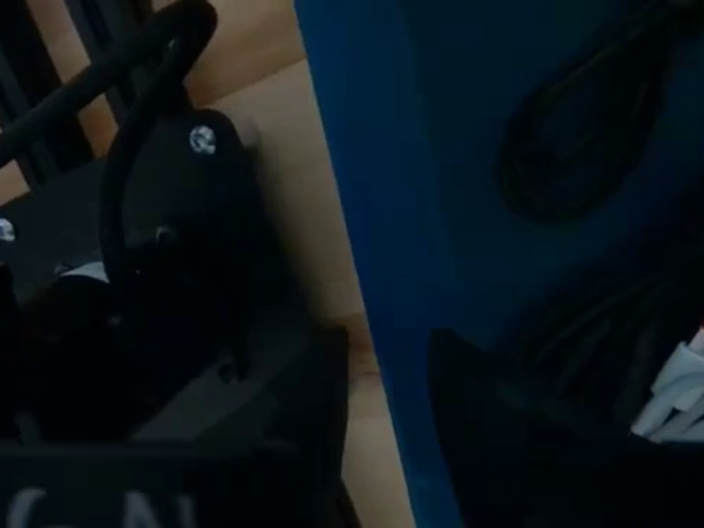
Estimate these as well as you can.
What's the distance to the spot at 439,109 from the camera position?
about 154 mm
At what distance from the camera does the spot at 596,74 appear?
about 136 mm
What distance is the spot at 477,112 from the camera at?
about 151 mm
